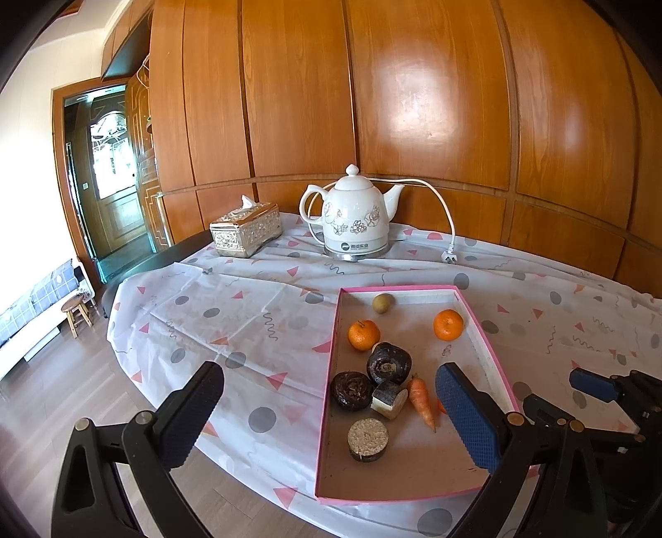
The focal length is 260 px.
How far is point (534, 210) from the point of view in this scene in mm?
430

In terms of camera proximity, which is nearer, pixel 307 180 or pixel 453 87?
pixel 453 87

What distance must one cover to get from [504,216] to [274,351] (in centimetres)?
57.2

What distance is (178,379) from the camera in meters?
0.290

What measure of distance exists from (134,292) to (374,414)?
561 mm

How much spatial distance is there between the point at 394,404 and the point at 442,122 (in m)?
0.573

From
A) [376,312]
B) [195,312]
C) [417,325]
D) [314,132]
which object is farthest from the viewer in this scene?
[314,132]

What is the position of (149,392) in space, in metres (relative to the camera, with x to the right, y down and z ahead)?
(-0.261, 0.152, 0.280)

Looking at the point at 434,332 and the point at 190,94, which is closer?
the point at 434,332

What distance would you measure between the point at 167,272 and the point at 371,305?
536 millimetres

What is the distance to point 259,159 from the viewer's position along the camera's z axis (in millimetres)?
732

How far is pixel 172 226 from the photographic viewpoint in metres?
1.205

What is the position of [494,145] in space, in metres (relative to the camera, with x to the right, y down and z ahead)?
(0.370, -0.321, 0.410)

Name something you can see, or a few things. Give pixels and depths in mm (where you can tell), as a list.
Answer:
- silver tissue box [246, 232]: 595 mm
- pink-rimmed tray [335, 354]
- carrot [421, 402]: 222 mm
- white electric kettle [355, 222]: 502 mm
- small brown fruit [382, 303]: 369 mm

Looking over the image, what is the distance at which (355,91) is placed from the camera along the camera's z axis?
0.494 metres

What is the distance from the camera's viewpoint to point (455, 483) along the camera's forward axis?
15.2cm

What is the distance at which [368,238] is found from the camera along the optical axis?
523 mm

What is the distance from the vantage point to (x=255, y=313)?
407 millimetres
